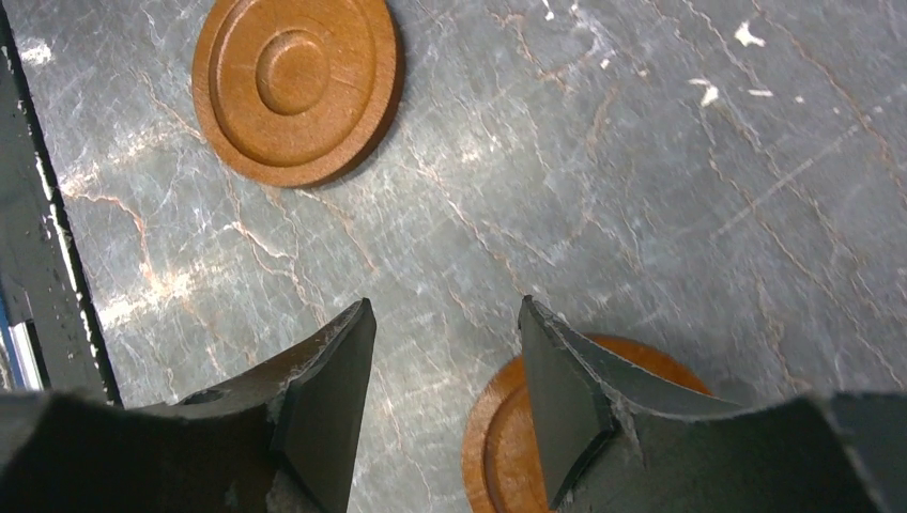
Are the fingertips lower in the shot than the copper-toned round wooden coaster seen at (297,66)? yes
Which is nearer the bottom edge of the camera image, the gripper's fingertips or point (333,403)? point (333,403)
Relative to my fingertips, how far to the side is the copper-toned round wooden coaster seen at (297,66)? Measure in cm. left by 7.2
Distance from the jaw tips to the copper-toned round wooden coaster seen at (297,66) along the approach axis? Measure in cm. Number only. 12.8
